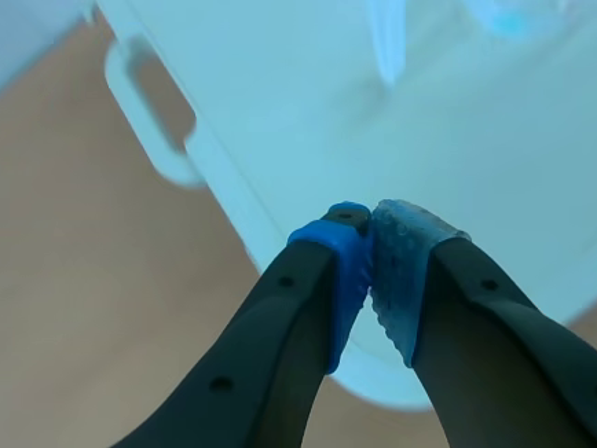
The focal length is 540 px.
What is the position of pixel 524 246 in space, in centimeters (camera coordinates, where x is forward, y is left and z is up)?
(27.0, -11.5, -1.2)

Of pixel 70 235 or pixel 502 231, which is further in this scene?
pixel 70 235

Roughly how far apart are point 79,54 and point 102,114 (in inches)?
4.45

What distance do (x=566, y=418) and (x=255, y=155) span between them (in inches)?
11.39

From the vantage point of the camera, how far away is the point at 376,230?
0.402ft

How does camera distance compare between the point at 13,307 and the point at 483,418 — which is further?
the point at 13,307

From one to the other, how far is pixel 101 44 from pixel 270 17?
1.481 feet

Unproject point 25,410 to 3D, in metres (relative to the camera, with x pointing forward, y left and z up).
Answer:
(0.616, 0.303, -0.207)

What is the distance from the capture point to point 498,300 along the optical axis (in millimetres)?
85

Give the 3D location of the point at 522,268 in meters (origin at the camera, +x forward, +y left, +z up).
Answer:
(0.267, -0.112, -0.022)

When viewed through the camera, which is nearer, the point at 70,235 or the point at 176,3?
the point at 176,3

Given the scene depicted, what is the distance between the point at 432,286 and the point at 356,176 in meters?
0.215

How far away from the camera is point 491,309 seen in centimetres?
8.2

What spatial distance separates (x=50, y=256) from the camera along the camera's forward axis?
661 mm

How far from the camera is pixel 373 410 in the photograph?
49.5cm

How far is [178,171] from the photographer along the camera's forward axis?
1.194 feet

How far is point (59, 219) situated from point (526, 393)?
2.235 feet

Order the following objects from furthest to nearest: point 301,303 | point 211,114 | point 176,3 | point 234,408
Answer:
point 176,3 > point 211,114 > point 301,303 > point 234,408

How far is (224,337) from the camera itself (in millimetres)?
78

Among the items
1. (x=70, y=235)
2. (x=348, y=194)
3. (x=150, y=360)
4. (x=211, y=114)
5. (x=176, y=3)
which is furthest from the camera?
(x=70, y=235)

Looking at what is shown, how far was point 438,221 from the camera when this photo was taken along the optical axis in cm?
11.2

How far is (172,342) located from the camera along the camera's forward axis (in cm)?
57.6

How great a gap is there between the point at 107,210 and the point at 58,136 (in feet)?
0.471
